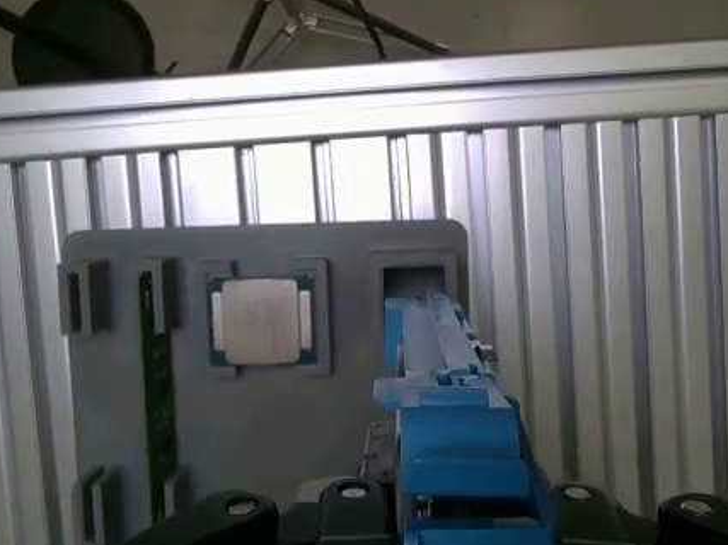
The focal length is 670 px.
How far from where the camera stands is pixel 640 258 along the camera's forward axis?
1.124 ft

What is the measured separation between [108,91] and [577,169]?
24.5 centimetres

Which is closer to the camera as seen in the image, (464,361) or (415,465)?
(415,465)

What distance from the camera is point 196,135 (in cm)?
34.3

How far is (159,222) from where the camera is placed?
1.143 feet

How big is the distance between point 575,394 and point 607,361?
2.4cm

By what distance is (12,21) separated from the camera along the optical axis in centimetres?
96.2

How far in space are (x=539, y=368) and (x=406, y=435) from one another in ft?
0.829

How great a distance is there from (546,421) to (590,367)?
0.037m

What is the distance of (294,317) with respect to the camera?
330mm

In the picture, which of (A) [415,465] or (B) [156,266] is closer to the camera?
(A) [415,465]

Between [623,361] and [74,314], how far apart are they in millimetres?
277

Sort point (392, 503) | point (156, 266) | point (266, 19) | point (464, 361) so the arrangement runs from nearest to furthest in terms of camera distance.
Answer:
1. point (392, 503)
2. point (464, 361)
3. point (156, 266)
4. point (266, 19)

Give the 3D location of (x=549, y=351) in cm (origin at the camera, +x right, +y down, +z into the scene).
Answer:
(9.7, 4.1, 34.8)

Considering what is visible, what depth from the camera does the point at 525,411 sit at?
0.352 meters

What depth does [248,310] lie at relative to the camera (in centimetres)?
33.1

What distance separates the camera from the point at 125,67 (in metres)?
1.115

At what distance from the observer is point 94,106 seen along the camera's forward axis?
1.125ft

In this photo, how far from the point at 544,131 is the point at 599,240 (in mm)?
63

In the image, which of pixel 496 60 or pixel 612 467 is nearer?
pixel 496 60

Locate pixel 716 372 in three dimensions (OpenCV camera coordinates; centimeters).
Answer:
(18.5, 5.2, 34.6)

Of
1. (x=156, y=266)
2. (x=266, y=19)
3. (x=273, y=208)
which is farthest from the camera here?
(x=266, y=19)

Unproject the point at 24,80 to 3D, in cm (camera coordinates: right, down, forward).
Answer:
(-57.5, -32.5, 112.6)
